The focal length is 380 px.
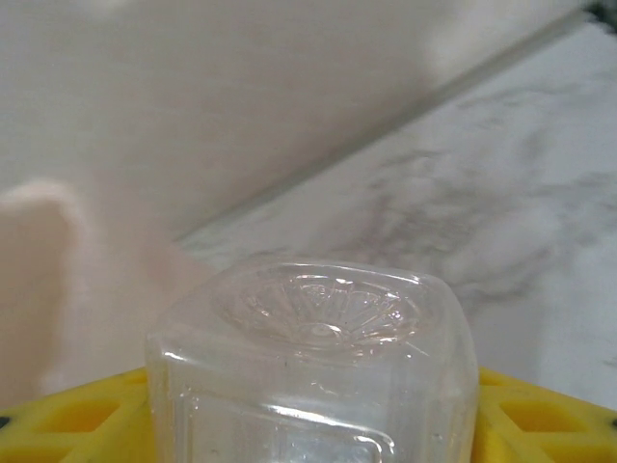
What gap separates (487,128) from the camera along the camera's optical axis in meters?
0.449

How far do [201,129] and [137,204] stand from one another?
0.544 ft

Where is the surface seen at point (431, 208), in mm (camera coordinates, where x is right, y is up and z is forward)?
(142, 30, 439)

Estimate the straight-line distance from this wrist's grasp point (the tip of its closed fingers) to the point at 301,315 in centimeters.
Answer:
4.5

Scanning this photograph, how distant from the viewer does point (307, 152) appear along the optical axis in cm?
55.9

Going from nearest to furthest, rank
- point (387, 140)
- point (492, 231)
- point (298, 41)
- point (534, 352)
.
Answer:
point (534, 352)
point (492, 231)
point (298, 41)
point (387, 140)

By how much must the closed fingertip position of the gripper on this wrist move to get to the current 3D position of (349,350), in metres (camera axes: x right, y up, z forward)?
(0.014, -0.004, 0.038)

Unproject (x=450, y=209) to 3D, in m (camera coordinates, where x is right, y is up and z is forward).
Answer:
(0.161, 0.028, 0.427)

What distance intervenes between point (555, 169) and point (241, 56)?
1.171 feet

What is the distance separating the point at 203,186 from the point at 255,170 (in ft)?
0.265

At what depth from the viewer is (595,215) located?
35.7 centimetres

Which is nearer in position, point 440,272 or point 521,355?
point 521,355

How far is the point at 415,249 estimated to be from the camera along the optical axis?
425mm

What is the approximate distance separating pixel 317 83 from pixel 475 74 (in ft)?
0.707

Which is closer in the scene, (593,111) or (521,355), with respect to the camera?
(521,355)

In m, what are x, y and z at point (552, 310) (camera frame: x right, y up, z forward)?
(0.221, -0.068, 0.339)

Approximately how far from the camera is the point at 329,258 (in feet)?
1.553

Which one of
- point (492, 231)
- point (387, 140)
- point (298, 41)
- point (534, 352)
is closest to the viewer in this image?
point (534, 352)

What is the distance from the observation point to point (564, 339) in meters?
0.327

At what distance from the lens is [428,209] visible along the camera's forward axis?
1.441ft

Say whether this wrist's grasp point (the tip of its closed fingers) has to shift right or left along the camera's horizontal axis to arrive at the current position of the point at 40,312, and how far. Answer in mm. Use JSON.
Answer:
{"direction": "left", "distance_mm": 238}

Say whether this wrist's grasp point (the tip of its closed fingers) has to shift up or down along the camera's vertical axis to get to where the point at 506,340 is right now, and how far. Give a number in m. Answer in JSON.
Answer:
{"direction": "down", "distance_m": 0.061}

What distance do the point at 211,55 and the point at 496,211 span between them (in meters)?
0.348

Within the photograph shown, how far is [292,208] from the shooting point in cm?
53.7

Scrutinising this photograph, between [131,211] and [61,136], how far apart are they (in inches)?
6.03

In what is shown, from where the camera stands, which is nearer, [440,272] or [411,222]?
[440,272]

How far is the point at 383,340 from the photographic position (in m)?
0.134
